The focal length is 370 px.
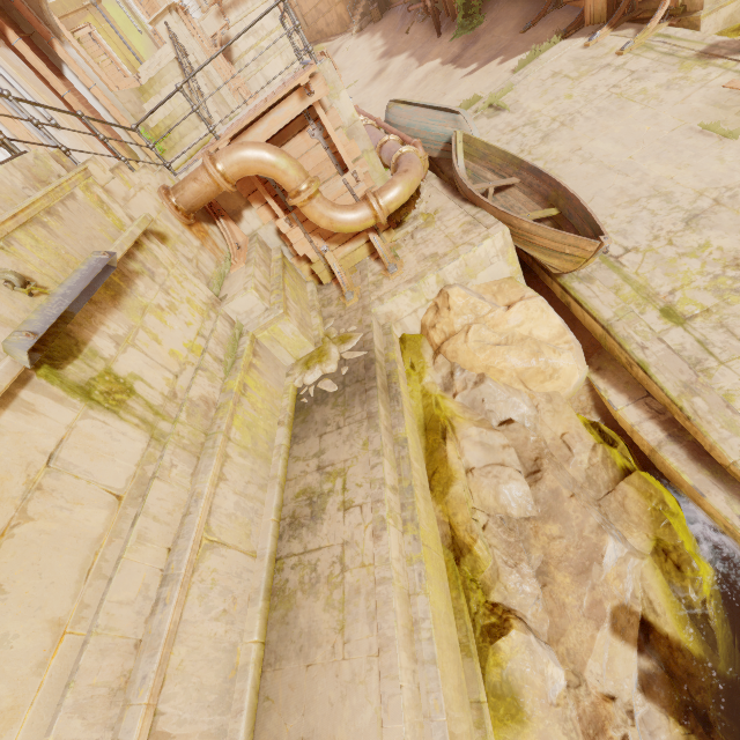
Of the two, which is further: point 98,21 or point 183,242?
point 98,21

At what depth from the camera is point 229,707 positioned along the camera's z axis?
3.59 meters

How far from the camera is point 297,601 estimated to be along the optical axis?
13.6 ft

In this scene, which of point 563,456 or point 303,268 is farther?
point 303,268

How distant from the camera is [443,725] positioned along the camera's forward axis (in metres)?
3.23

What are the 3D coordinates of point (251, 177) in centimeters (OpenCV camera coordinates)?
(-225, -365, 702)

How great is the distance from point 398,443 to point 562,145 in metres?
8.36

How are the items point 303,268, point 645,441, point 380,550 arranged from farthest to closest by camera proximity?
1. point 303,268
2. point 645,441
3. point 380,550

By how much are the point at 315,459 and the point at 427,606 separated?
2.36 meters

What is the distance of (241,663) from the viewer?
3.84 metres

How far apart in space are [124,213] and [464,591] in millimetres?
6775

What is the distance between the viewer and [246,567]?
14.4 feet

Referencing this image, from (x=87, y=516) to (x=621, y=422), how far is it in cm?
719

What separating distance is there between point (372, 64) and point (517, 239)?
17.9 meters

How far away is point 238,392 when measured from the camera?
17.8 ft

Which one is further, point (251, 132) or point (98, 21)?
point (98, 21)

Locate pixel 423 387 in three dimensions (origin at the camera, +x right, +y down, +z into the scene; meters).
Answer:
(0.97, 0.32, 6.68)

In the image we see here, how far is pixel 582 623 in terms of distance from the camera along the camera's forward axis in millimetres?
4445

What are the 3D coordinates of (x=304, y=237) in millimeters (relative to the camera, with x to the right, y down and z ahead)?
(-1386, -2808, 7848)

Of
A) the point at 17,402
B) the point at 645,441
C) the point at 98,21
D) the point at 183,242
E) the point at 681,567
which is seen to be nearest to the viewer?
the point at 17,402

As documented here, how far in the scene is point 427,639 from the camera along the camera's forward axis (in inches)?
144

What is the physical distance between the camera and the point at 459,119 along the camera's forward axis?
925cm

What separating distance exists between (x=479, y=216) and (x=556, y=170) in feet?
9.70
